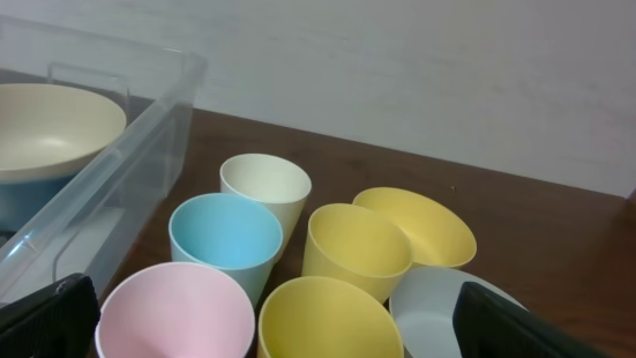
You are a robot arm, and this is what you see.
### If this photo were turned upside down, would the pink cup at 174,332 show up to the left or right of the yellow cup at 328,332?
(A) right
(B) left
A

### Would you disagree or agree that, from the camera's view, the pink cup at 174,332 is not on the gripper's left?
(A) disagree
(B) agree
A

